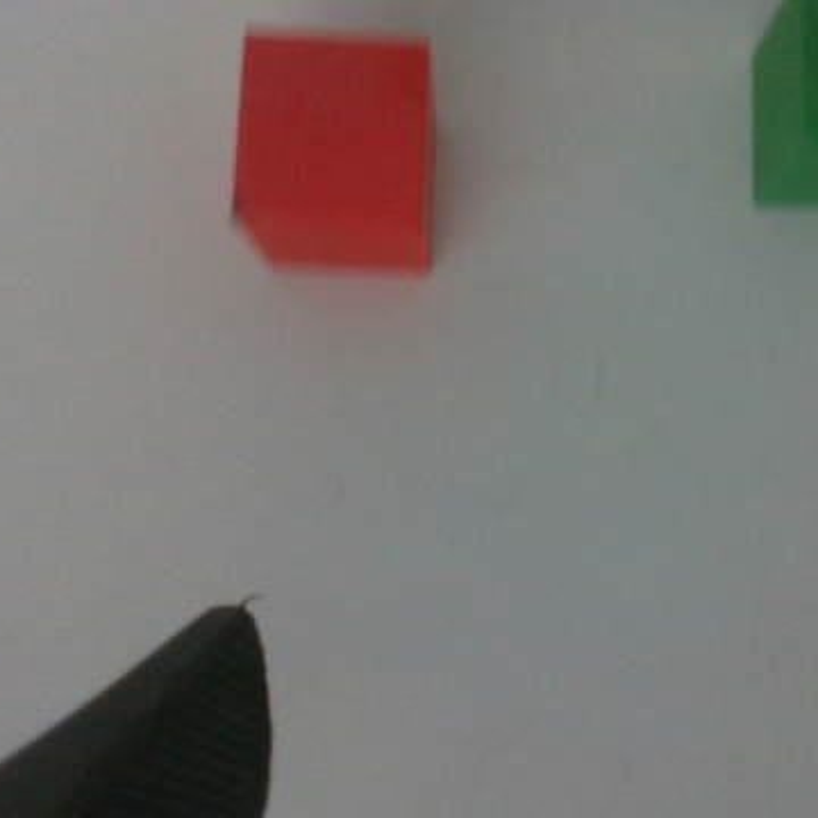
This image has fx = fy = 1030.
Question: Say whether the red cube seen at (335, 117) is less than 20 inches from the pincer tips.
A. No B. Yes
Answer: B

